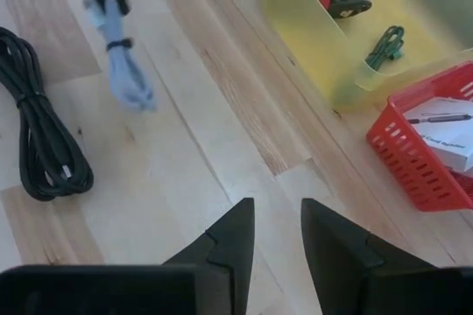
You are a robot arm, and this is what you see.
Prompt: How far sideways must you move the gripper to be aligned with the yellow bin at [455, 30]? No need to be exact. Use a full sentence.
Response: To be in line with the yellow bin at [455, 30], the fingertips should slide 0.27 meters right.

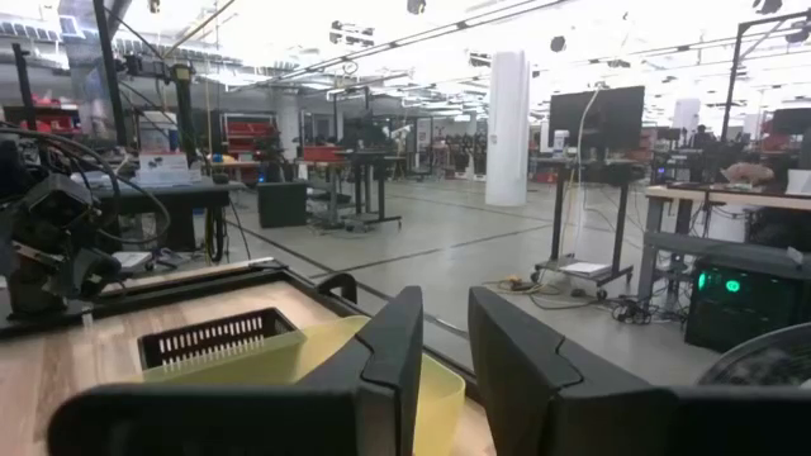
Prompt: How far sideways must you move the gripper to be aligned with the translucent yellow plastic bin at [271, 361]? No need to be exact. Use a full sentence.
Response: To be in line with the translucent yellow plastic bin at [271, 361], the fingertips should slide 0.15 meters left.

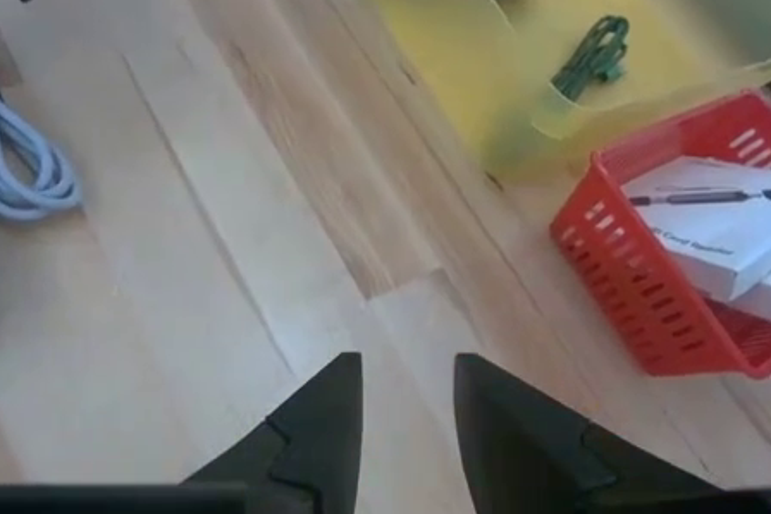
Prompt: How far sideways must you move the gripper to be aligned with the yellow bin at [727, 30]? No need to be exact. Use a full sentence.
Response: To be in line with the yellow bin at [727, 30], the fingertips should slide 0.25 meters right.

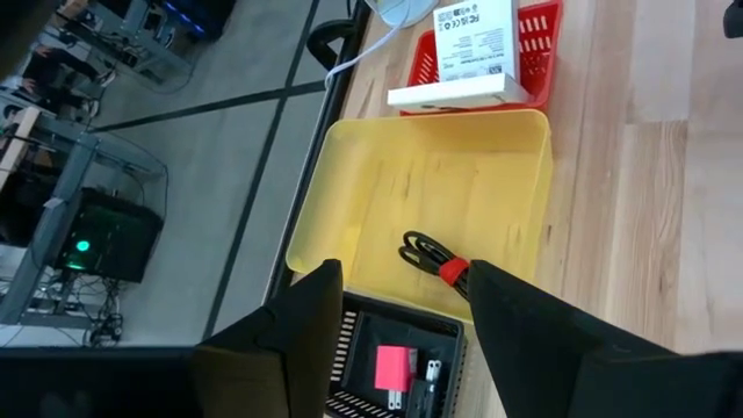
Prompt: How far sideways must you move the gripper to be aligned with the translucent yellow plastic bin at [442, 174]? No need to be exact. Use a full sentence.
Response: To be in line with the translucent yellow plastic bin at [442, 174], the fingertips should slide 0.07 meters right.

